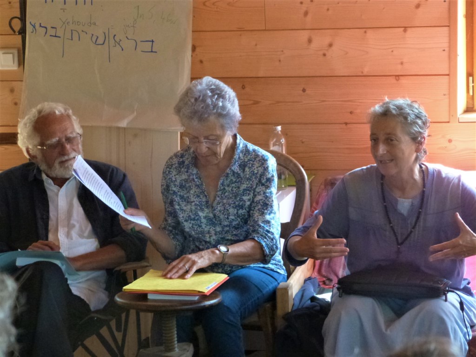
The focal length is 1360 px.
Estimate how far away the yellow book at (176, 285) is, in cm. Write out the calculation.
Opposite edges: (122, 289), (228, 277)
True span ≈ 31.3 cm
Span in the image = √((228 - 122)² + (289 - 277)²) = 107 px
Depth = focal length × true span / span in the image = 1360 × 31.3 / 107 = 397.8 cm
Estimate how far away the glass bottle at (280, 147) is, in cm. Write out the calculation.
Opposite edges: (274, 126), (283, 189)
True span ≈ 23.0 cm
Span in the image = √((283 - 274)² + (189 - 126)²) = 64 px
Depth = focal length × true span / span in the image = 1360 × 23.0 / 64 = 488.8 cm
